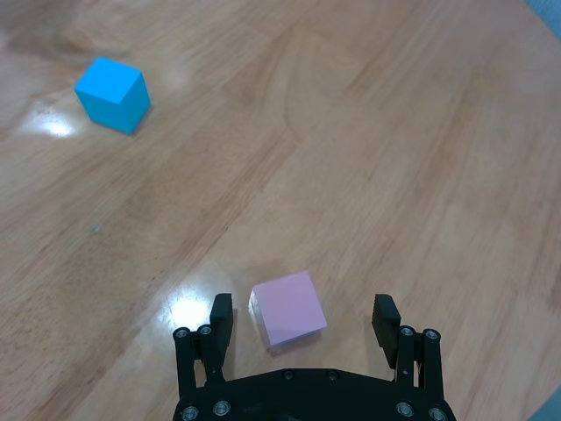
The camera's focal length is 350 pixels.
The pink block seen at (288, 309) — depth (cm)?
16.9 cm
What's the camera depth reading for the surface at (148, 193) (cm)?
21.7 cm
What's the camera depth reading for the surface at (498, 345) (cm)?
20.7 cm
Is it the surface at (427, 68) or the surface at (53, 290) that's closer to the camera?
The surface at (53, 290)
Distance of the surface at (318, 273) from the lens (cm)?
21.1 cm
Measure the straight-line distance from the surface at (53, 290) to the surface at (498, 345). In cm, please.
25.9 cm
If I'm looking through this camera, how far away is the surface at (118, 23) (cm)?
27.5 cm
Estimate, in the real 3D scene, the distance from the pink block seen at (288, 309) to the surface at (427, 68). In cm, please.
25.2 cm
